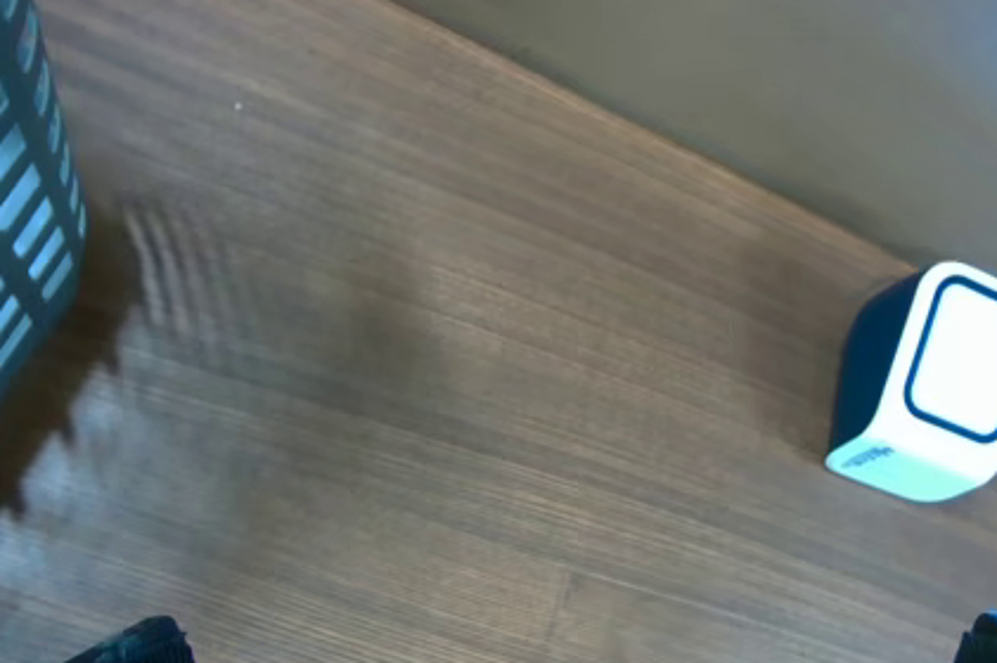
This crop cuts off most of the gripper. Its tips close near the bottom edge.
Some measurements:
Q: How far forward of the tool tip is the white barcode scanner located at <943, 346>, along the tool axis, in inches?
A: 12.7
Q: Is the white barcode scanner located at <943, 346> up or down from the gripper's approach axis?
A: down
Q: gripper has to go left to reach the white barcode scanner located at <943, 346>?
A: no
